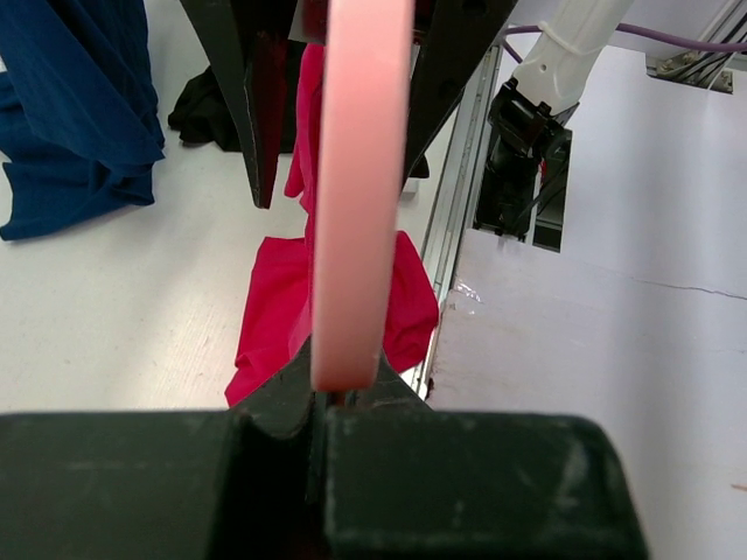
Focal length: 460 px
How far away along the pointing direction is the t-shirt at (281, 305) from the gripper fingertips in centimetres?
Around 23.6 centimeters.
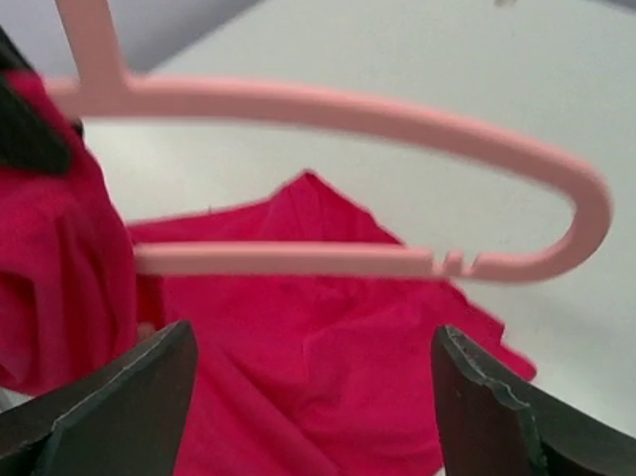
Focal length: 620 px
How far away along the pointing direction is the shirt at (306, 372) from the gripper fingertips in centimetres?
Around 13.6 centimeters.
